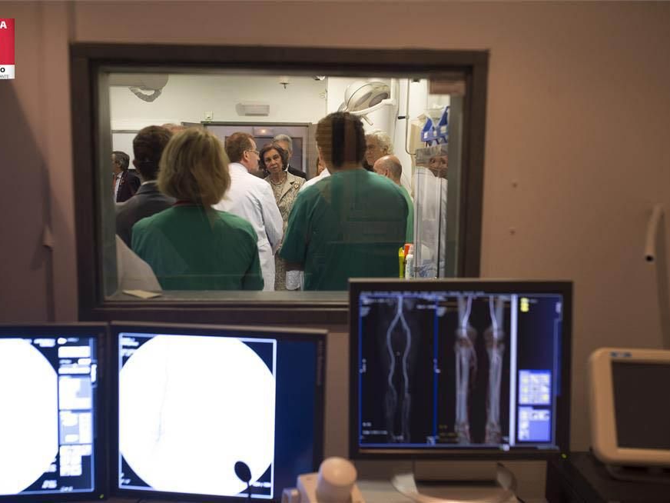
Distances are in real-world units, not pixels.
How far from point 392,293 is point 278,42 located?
0.66 m

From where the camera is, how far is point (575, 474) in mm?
1249

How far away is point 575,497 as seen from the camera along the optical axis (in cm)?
123

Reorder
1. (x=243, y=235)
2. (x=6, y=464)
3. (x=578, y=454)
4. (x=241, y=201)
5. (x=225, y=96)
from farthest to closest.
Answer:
(x=225, y=96)
(x=241, y=201)
(x=243, y=235)
(x=578, y=454)
(x=6, y=464)

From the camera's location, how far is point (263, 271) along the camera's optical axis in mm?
2478

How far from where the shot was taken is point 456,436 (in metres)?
1.20

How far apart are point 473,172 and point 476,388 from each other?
0.52 m

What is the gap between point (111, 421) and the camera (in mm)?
1166

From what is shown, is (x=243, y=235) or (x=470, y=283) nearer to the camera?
(x=470, y=283)

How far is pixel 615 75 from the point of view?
4.64 ft

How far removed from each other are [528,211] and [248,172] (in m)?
1.54

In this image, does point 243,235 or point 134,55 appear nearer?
point 134,55

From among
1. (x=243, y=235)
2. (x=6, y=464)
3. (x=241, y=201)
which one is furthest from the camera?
(x=241, y=201)

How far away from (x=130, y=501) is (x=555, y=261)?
1.17m

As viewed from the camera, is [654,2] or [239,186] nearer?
[654,2]

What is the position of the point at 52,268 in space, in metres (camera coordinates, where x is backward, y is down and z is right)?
(-1.39, 0.04, -0.69)

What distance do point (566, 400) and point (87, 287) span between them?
111 cm

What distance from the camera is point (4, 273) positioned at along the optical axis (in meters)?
1.39

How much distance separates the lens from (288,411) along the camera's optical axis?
1.16 metres

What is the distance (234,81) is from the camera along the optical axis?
303cm

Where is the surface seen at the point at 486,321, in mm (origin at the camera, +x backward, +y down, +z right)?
(-1171, 142, 306)

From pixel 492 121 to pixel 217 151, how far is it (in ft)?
2.81

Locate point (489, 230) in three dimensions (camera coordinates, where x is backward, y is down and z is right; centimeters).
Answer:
(-144, -5, 38)
